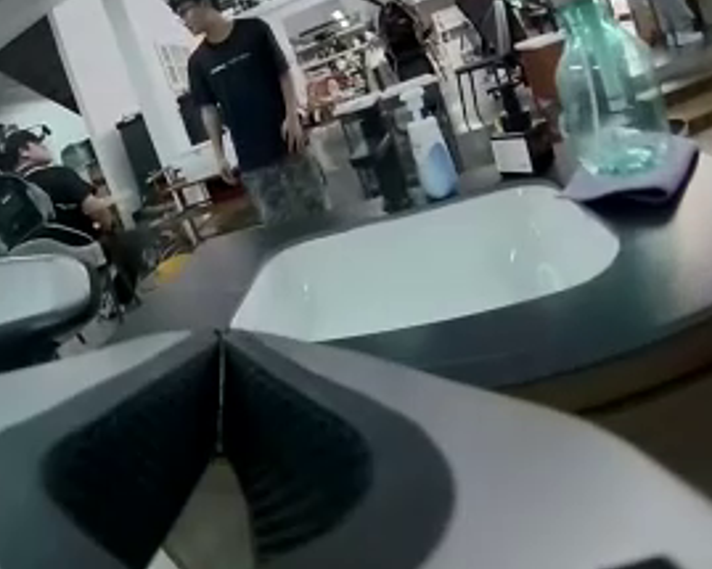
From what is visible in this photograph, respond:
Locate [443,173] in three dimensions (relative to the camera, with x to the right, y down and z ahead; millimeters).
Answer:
(140, -164, 626)

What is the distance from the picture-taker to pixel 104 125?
3.088 metres

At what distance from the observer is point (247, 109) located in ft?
5.170

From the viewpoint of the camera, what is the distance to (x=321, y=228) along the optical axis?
718mm

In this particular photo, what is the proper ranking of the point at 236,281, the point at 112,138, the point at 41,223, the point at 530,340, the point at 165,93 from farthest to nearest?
the point at 112,138
the point at 165,93
the point at 41,223
the point at 236,281
the point at 530,340

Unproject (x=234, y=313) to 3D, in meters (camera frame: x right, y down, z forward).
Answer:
(-0.152, 0.042, 0.516)

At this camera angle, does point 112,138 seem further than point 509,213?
Yes

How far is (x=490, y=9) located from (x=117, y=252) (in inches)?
118.24

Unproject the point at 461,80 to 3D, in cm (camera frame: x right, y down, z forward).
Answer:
(97.7, -161.9, 316.3)

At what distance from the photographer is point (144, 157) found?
330.3 cm

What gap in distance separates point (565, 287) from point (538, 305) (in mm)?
49

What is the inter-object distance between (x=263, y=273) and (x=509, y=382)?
402mm

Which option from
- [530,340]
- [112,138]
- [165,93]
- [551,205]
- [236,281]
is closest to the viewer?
[530,340]

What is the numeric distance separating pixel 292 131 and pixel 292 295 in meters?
1.215

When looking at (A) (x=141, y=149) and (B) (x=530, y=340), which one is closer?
(B) (x=530, y=340)

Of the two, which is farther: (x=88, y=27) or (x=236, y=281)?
(x=88, y=27)

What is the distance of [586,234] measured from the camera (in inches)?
17.82

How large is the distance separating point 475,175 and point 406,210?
138mm

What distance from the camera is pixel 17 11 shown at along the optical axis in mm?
2141

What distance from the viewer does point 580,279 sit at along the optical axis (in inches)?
15.64

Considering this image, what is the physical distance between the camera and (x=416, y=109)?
0.592 m

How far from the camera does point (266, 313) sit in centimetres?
55.5

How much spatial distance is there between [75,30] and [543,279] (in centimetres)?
427.3
